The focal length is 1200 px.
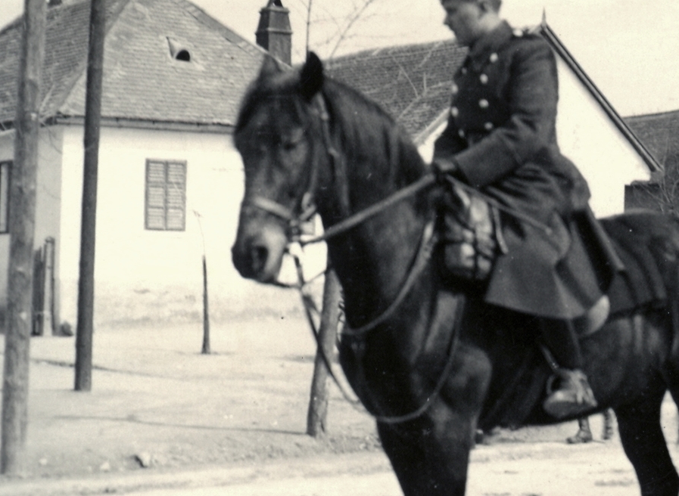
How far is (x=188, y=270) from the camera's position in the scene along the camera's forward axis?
21.6 m

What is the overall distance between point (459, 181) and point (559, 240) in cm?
51

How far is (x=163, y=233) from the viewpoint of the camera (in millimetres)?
21687

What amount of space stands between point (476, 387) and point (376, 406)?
0.41 meters

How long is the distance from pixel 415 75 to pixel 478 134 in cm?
1182

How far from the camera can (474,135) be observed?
5.07 meters

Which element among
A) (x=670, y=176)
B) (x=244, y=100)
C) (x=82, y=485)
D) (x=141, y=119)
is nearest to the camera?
(x=244, y=100)

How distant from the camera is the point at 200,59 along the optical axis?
22379 mm

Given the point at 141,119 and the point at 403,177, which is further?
the point at 141,119

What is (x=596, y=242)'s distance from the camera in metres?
5.19

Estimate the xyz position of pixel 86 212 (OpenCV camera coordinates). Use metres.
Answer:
(-2.79, -0.40, 13.49)

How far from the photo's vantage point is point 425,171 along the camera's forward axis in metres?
4.75

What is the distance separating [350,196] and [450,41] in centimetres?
1384

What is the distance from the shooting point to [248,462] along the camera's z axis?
1044 centimetres

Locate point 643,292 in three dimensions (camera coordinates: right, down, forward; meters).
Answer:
(1.40, 0.21, 5.50)

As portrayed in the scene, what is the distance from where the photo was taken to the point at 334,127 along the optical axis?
14.8 ft

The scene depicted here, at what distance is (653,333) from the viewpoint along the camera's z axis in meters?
5.63

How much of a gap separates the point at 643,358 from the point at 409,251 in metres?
1.51

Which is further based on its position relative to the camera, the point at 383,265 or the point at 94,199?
the point at 94,199

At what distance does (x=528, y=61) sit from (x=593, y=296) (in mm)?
1027

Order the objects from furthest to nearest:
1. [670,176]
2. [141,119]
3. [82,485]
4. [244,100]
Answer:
[670,176] → [141,119] → [82,485] → [244,100]

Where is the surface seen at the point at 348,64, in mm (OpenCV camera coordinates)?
(132, -2696, 17592)

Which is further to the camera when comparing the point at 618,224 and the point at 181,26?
the point at 181,26
